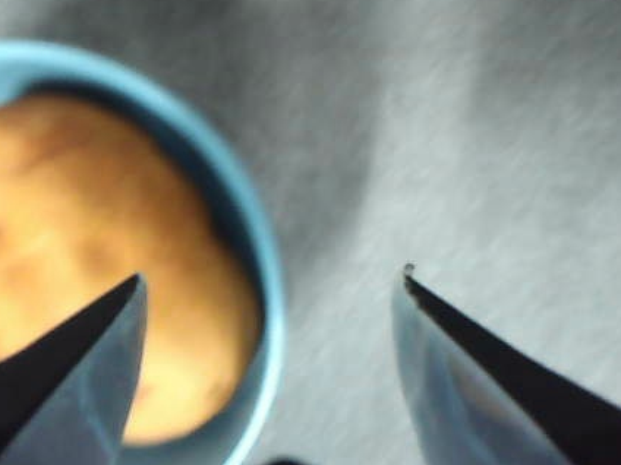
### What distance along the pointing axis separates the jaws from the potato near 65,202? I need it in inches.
~0.9 inches

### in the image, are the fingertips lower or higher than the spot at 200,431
higher

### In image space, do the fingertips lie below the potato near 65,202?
yes

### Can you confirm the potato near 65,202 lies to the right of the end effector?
no

